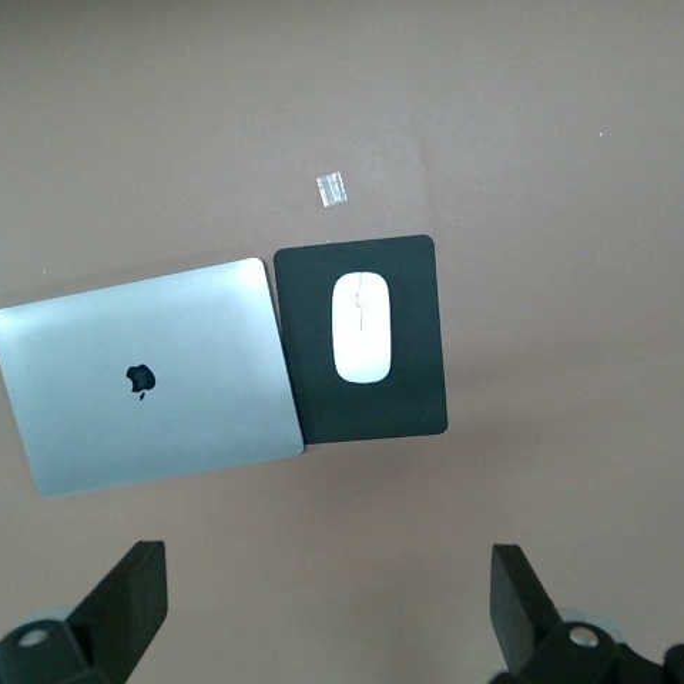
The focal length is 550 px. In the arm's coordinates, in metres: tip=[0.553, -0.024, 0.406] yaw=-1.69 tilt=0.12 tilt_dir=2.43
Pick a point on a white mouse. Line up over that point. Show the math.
White mouse: at (362, 327)
Spot straight below the gripper: (380, 336)
Offset right in the image ≈ -0.018 m
Offset up in the image ≈ 0.010 m
Image right, in the arm's axes = (cos(yaw), sin(yaw)) = (cos(-1.69), sin(-1.69)) = (-0.119, -0.993)
Image up, in the arm's axes = (-sin(yaw), cos(yaw)) = (0.993, -0.119)
Move = offset right × image right + offset up × image up = -0.018 × (-0.119, -0.993) + 0.010 × (0.993, -0.119) = (0.012, 0.017) m
Goal = tip + move = (0.553, -0.024) + (0.012, 0.017) = (0.565, -0.007) m
Distance to move = √(0.012² + 0.017²) = 0.021 m
Lined up before the move (within 0.02 m)? 0.021 ≥ 0.02, so no
